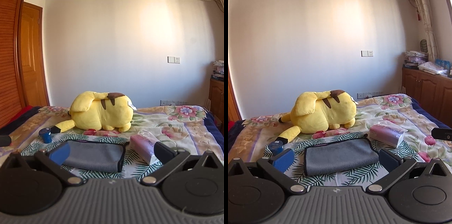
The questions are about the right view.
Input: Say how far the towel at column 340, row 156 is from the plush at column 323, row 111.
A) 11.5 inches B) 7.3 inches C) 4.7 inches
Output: A
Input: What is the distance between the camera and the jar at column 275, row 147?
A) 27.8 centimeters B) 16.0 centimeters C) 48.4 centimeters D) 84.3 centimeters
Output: C
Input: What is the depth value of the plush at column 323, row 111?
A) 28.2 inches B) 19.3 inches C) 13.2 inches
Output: A
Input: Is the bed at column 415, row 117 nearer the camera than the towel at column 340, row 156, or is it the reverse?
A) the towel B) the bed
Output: A
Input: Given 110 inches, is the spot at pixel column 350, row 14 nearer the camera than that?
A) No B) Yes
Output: B
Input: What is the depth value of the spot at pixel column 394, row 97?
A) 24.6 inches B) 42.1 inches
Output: B
